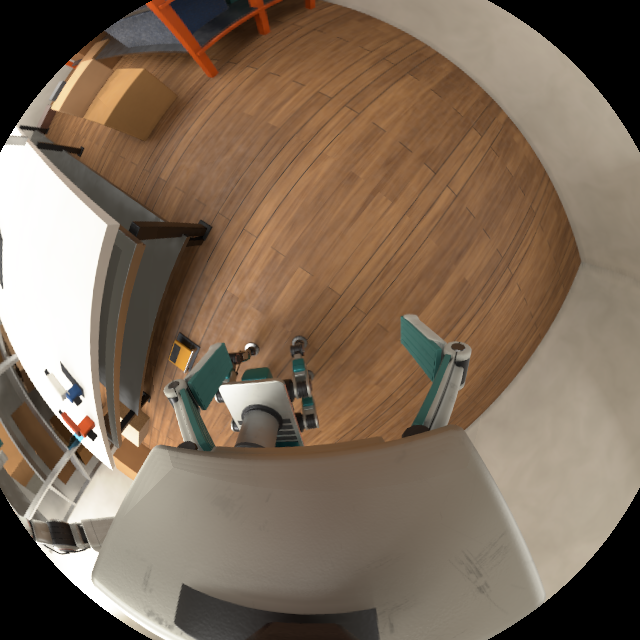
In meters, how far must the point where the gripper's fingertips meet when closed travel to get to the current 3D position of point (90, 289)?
0.706

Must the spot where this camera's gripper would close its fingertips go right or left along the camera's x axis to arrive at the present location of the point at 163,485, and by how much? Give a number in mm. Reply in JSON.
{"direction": "left", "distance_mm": 35}

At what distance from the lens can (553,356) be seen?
48.96 inches

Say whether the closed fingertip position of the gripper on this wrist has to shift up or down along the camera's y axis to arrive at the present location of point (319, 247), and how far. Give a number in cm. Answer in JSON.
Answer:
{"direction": "up", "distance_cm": 42.5}

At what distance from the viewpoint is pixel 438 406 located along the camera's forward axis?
0.076 meters

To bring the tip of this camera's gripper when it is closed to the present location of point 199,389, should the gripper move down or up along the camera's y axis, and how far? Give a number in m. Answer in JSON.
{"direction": "down", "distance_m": 0.027}

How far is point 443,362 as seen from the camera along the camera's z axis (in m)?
0.098

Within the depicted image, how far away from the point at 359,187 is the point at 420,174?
1.338 ft

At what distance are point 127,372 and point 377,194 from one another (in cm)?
213.6

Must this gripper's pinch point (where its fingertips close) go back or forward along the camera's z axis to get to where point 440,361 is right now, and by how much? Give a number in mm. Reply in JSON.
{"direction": "back", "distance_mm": 59}

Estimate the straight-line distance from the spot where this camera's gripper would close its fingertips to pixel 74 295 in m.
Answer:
0.832

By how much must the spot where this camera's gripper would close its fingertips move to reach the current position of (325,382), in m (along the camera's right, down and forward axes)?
(0.045, 0.424, 1.328)

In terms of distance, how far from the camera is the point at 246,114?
2.786 ft

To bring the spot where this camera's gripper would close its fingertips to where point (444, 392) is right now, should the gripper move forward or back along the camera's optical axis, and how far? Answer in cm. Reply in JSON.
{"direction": "back", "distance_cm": 8.8}

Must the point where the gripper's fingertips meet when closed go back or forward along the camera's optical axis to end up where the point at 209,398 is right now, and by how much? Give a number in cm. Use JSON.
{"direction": "back", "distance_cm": 4.0}

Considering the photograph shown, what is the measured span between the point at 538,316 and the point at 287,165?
8.121 ft

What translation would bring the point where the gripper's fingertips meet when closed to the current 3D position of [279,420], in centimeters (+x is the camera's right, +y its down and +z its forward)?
(-17.5, 43.1, 72.0)

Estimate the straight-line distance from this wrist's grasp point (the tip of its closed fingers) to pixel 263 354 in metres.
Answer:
1.313

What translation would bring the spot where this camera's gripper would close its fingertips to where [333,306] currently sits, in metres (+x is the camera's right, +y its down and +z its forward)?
(0.087, -0.099, 1.130)

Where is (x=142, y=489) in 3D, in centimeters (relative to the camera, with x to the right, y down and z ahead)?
(-4.9, 4.6, 3.2)
